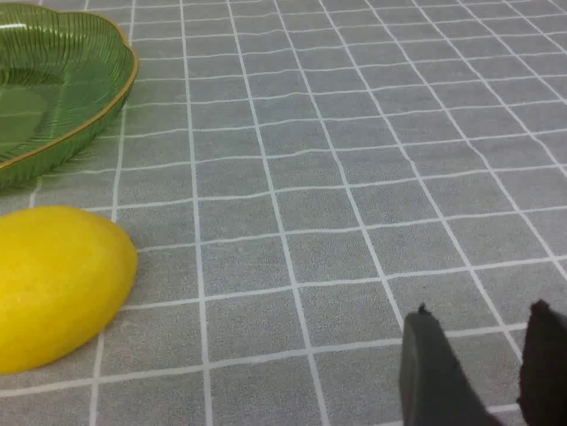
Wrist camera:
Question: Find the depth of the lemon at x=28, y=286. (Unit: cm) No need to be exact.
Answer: Around 21 cm

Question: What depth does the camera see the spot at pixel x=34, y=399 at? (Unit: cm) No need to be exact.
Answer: Around 23 cm

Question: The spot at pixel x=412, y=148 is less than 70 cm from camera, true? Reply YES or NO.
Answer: YES

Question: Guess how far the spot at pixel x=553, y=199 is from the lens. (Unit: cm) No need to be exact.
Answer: Around 33 cm

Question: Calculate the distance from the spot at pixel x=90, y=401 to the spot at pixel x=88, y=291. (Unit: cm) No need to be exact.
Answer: Around 5 cm

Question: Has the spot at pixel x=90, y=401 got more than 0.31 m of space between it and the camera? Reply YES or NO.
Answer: NO

